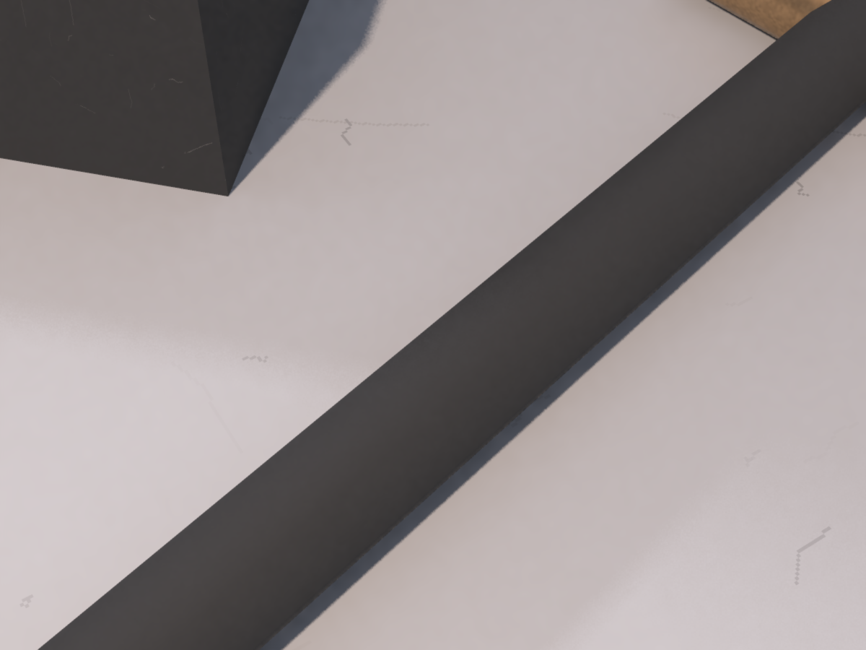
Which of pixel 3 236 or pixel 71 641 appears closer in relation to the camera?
pixel 71 641

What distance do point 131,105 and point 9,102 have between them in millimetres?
30

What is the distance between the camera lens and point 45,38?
29.1 centimetres

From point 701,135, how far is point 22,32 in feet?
0.48

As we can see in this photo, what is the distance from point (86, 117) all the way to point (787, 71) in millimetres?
158

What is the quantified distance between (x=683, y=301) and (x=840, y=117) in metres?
0.06

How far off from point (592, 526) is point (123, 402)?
0.10 metres

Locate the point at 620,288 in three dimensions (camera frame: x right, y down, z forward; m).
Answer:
(0.038, -0.007, 0.279)

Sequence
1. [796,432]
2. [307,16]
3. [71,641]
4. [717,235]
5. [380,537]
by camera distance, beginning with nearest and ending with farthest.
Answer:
[71,641]
[380,537]
[796,432]
[717,235]
[307,16]

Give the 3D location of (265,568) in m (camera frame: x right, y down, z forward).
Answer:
(-0.029, 0.042, 0.236)

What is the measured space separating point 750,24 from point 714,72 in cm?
2.2

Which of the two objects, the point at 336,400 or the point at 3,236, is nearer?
the point at 336,400

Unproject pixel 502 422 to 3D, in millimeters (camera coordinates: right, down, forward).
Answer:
(13, 19, 266)

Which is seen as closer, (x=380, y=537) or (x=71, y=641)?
(x=71, y=641)

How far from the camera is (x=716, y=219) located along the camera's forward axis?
0.29 m

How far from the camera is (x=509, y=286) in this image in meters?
0.27

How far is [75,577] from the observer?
0.854 ft

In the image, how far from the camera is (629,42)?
354mm

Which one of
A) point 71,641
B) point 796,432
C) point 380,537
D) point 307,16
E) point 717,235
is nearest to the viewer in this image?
point 71,641

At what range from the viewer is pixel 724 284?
30.5cm

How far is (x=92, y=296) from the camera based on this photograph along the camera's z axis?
301 millimetres

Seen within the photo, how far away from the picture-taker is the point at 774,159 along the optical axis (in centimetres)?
30.3

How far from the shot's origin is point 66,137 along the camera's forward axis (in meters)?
0.32
